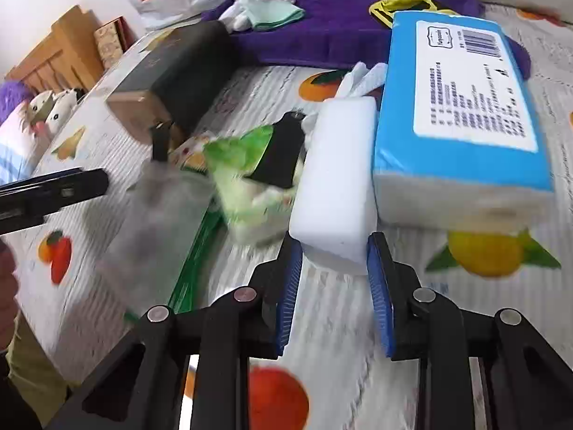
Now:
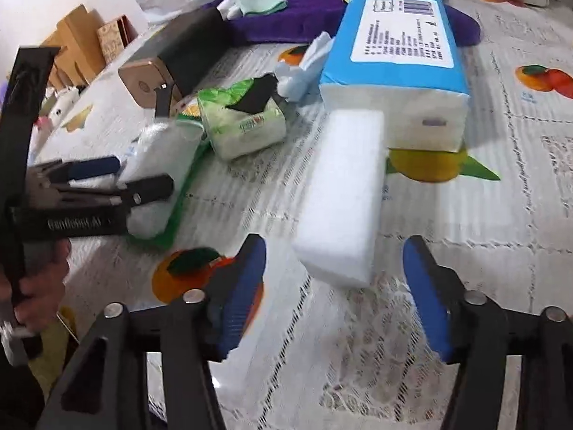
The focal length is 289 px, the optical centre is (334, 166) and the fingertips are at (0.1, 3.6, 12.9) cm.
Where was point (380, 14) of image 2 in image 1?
[439, 52]
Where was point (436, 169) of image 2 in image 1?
[499, 259]
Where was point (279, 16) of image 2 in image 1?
[297, 32]
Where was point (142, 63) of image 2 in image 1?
[132, 98]
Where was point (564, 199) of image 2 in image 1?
out of view
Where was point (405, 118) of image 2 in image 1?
[473, 208]
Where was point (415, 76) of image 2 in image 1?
[496, 166]
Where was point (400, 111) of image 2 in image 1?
[469, 202]
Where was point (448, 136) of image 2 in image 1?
[515, 224]
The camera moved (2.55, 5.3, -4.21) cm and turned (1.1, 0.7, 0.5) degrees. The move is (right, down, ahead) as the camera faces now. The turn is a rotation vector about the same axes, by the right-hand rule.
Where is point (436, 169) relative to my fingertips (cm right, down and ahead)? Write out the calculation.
Match in image 1: (499, 259)
Lens distortion: too large to triangulate
Estimated depth ≈ 18.1 cm
Right of the camera ≈ 6.7 cm
Down from the camera ≈ 0.2 cm
Offset = (right, down, depth) - fingertips = (6.7, 0.2, 18.1) - (0.1, 3.6, 12.9) = (6.6, -3.4, 5.2) cm
Between the fingers? no
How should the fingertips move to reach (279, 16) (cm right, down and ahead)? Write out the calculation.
Match in image 1: (297, 32)
Lens distortion: too large to triangulate
Estimated depth ≈ 29.1 cm
Right of the camera ≈ -6.3 cm
Down from the camera ≈ -17.0 cm
Offset = (right, down, depth) - fingertips = (-6.3, -17.0, 29.1) - (0.1, 3.6, 12.9) = (-6.4, -20.6, 16.2) cm
Between the fingers? no
